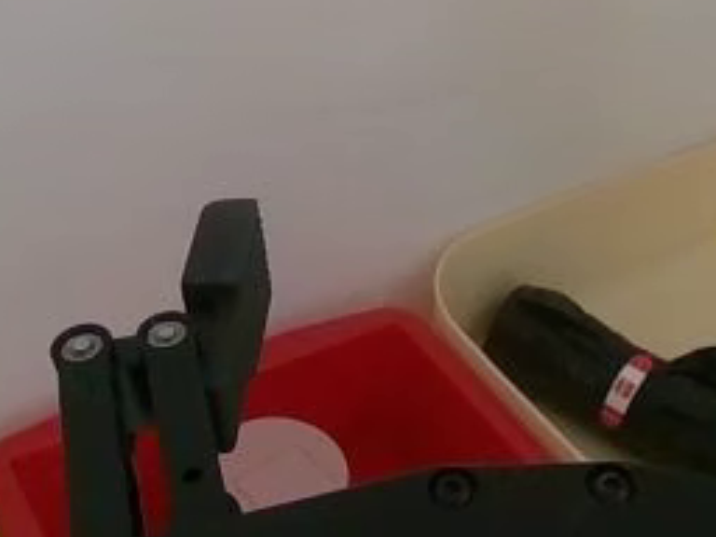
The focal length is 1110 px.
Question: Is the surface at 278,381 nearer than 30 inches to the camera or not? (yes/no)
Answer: yes

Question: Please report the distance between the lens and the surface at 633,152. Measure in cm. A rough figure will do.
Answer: 59 centimeters

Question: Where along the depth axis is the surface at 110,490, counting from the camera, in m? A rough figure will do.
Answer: 0.15 meters

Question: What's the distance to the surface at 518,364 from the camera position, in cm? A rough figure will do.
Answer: 54 centimeters

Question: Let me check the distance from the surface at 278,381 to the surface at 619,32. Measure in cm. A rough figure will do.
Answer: 24 centimeters

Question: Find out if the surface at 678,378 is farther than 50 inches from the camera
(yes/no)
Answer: no

